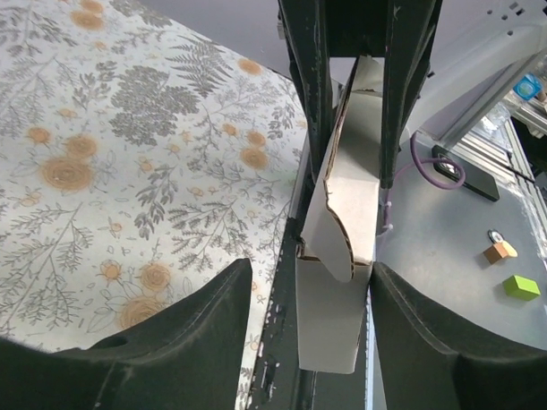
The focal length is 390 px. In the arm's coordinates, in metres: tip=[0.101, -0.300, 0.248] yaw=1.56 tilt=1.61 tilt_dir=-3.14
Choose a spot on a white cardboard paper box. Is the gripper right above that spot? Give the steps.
White cardboard paper box: at (336, 255)
Where the gripper would land: (312, 266)
Gap right in the picture ≈ -0.003 m
Gap up in the picture ≈ -0.012 m (as if seen from straight overhead; perspective puts the point's pixel above the landing spot)
Picture right, in the arm's axes = (cos(yaw), sin(yaw)) = (cos(1.56), sin(1.56)) = (0.011, 1.000)
Picture up, in the arm's axes = (-sin(yaw), cos(yaw)) = (-1.000, 0.011)
Move = gap right · picture right + gap up · picture up = -0.003 · (0.011, 1.000) + (-0.012) · (-1.000, 0.011) = (0.012, -0.003) m
Target = tip + move = (0.101, -0.300) + (0.012, -0.003) = (0.113, -0.303) m
Distance to move = √(0.012² + (-0.003)²) = 0.012 m
Lined up (within 0.02 m)? 0.012 < 0.02, so yes
